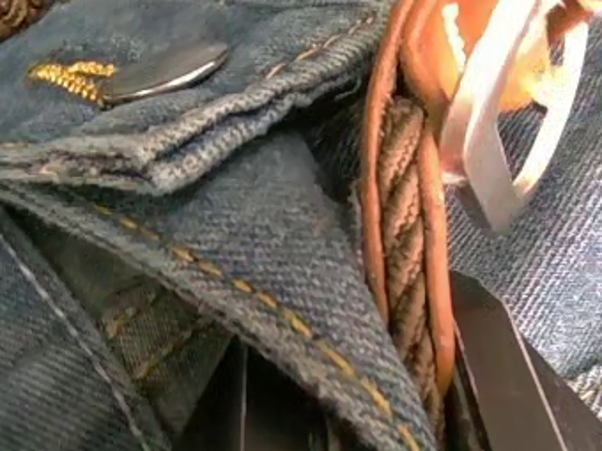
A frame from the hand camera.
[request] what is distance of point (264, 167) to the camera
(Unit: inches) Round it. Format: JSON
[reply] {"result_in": 3}
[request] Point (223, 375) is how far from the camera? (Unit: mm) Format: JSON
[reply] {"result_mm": 66}
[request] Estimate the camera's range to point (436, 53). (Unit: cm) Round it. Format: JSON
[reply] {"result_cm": 7}
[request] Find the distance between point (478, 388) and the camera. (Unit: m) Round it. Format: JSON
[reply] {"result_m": 0.06}
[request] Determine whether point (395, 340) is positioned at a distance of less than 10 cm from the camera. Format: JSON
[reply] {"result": true}
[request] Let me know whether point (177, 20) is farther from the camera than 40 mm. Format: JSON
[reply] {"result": true}
